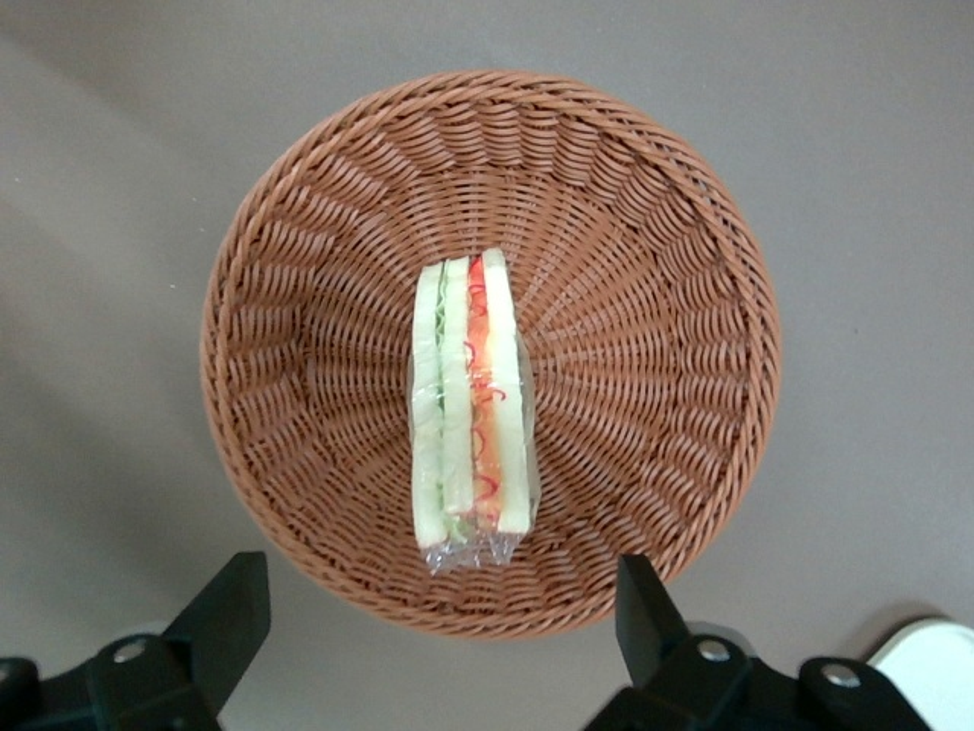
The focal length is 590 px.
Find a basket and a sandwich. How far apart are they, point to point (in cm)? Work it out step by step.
Basket: pixel (670, 290), depth ≈ 33.0 cm
Sandwich: pixel (472, 410), depth ≈ 25.5 cm
Gap across the image ≈ 12.5 cm
Depth gap = 33.0 − 25.5 = 7.5 cm
Total distance = √(gap across the image² + depth gap²) = √(12.5² + 7.5²) = 14.6 cm
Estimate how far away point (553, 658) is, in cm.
38.9
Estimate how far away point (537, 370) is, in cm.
33.2
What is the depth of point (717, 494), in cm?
29.9
